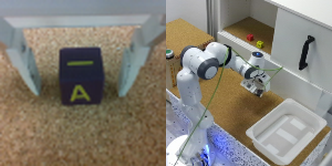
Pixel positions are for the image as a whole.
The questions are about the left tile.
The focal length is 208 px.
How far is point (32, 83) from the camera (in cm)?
17.5
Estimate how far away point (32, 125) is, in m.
0.170
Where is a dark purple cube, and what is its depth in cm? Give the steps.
Position in the image: (79, 74)
Opposite edges: (60, 75), (103, 75)
Apparent size = 103 - 60 = 43 px
Physical size ≈ 3.4 cm
Depth = focal length · physical size / apparent size = 208 · 3.4 / 43 = 16.4 cm
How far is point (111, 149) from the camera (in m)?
0.160
